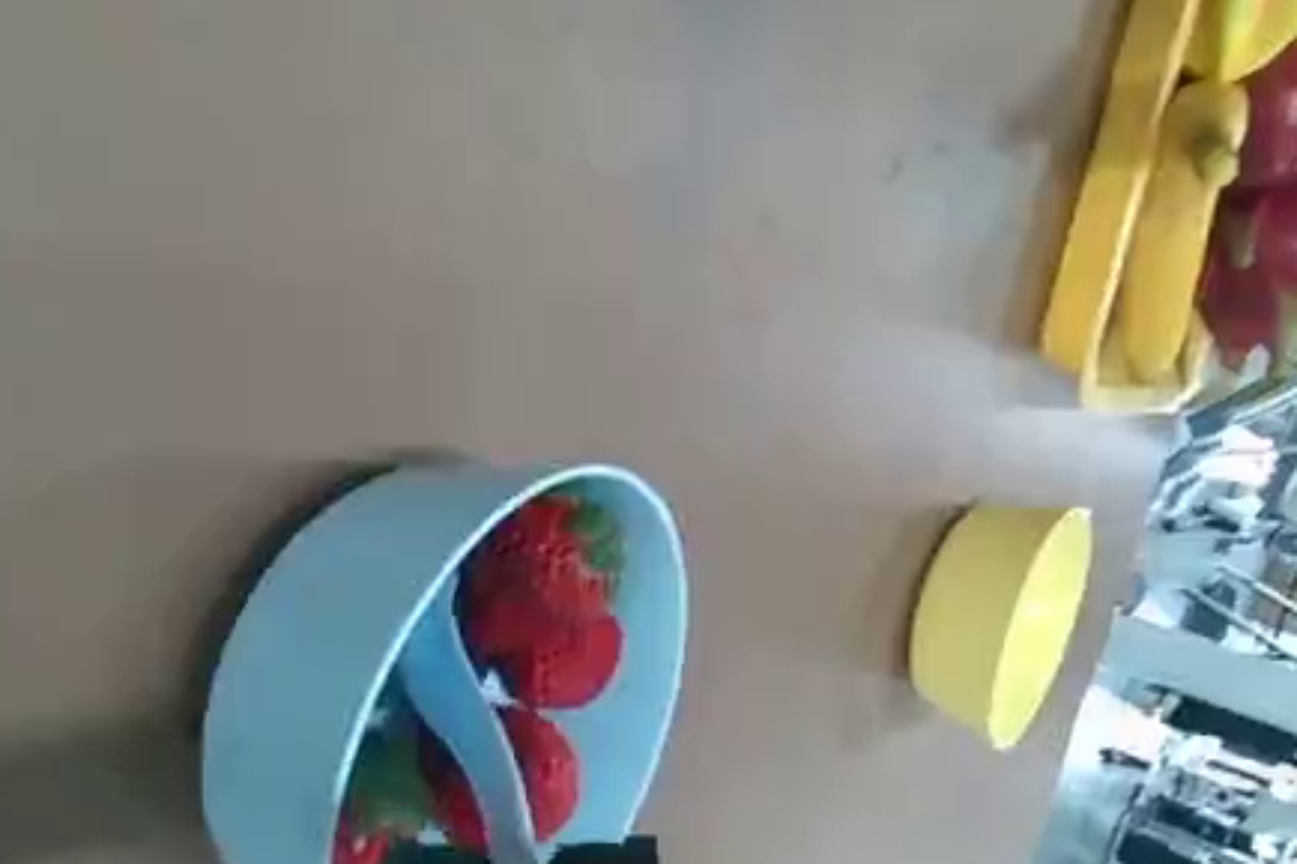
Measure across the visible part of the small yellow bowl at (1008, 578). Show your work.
True span: about 9.9 cm
Opposite edges: (958, 718), (1032, 509)
Span in pixels = sqrt((1032 - 958)^2 + (718 - 509)^2) = 222 px
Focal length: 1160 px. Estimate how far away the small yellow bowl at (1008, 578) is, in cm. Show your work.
Distance from the camera = focal length * true span / span in pixels = 1160 * 9.9 / 222 = 51.7 cm
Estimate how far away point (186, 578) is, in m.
0.214
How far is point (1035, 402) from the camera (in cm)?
58.5
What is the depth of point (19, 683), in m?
0.194
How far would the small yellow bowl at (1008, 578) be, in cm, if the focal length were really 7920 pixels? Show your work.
Distance from the camera = focal length * true span / span in pixels = 7920 * 9.9 / 222 = 353.2 cm
